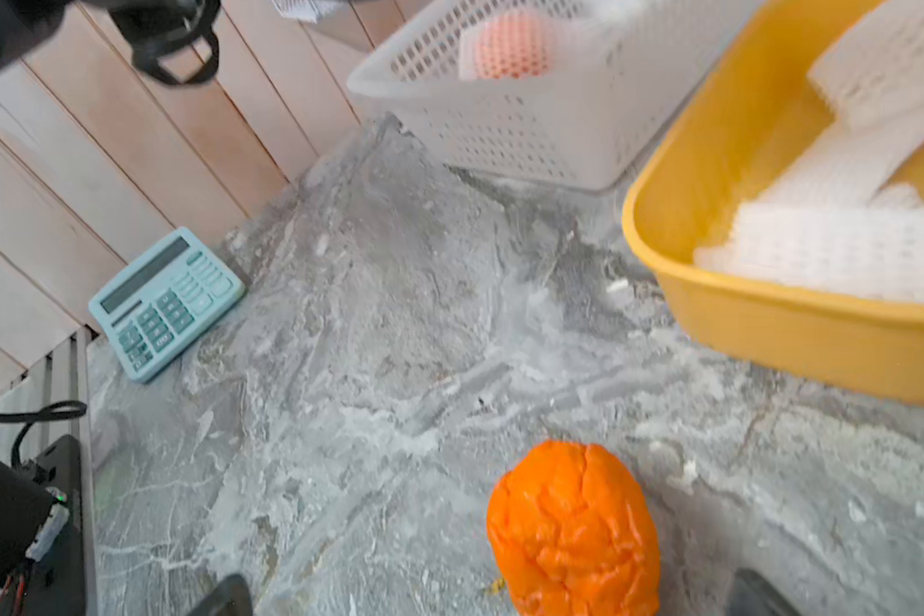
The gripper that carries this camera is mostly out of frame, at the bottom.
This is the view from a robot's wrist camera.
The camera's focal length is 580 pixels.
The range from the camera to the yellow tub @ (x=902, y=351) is 194 mm.
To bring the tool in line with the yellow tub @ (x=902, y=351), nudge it right.
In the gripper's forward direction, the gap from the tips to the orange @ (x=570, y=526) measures 71 mm.
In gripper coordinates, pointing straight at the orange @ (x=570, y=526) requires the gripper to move down.
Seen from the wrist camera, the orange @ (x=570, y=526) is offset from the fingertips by 23 mm to the right.
